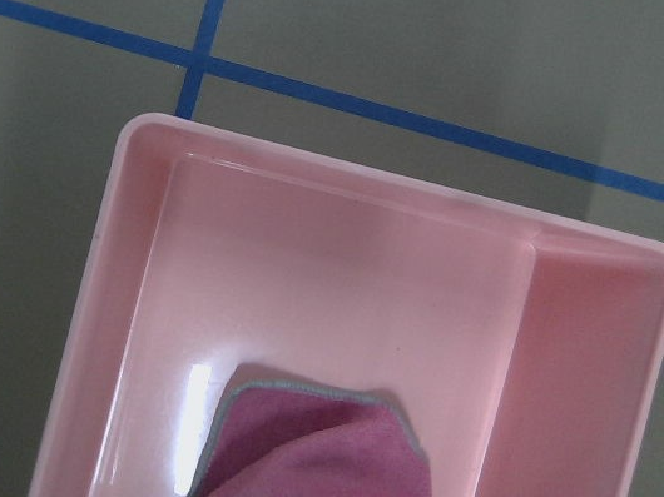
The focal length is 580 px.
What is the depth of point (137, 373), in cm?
33.1
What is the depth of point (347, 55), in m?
0.334
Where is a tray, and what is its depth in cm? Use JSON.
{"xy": [150, 273], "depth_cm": 33.0}
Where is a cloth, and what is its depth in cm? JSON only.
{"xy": [313, 447], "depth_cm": 31.7}
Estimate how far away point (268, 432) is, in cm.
33.2
